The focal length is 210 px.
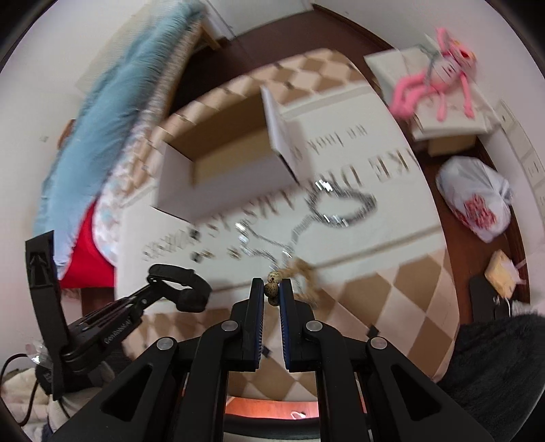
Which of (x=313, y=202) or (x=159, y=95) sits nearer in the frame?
(x=313, y=202)

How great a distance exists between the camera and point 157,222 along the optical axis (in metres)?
0.342

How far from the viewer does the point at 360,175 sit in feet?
0.732

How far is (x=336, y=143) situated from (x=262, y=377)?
30.5 cm

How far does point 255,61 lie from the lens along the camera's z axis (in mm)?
1114

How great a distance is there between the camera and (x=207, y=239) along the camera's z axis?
0.285 meters

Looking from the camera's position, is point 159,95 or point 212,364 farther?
point 159,95

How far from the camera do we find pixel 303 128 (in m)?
0.269

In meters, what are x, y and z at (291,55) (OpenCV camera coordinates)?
(0.135, -1.143, 1.001)

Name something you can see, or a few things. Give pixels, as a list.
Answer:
- wooden bead bracelet [274, 287]

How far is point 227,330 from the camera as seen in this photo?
0.242ft

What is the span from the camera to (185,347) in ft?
0.216

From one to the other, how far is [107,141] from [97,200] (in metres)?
0.168

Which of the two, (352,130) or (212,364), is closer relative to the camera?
(212,364)

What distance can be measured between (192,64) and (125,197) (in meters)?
2.053

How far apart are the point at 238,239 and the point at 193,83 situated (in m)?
1.772

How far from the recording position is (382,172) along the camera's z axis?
213 mm

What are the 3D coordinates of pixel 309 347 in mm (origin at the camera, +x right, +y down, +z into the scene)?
(14, 43, 69)
